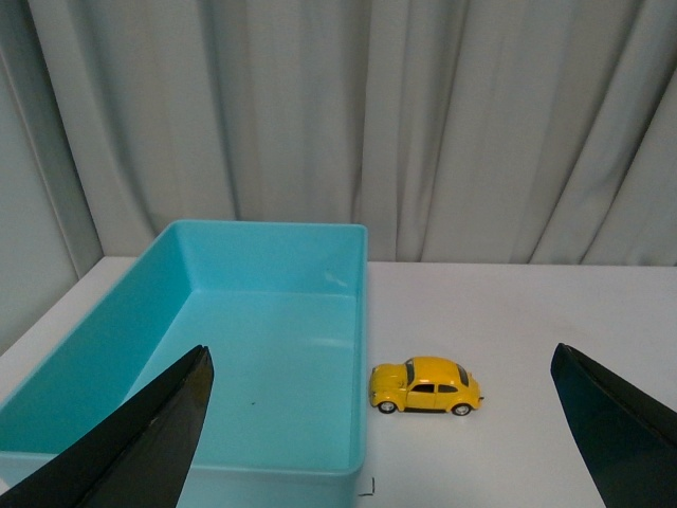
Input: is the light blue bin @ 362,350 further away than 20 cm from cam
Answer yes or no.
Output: Yes.
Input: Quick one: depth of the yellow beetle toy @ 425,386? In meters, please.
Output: 0.380 m.
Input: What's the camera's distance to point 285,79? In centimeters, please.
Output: 47.7 cm.
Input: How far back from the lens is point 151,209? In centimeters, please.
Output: 59.9 cm.
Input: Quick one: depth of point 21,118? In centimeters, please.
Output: 47.4 cm.
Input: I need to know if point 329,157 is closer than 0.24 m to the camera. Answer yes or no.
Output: No.
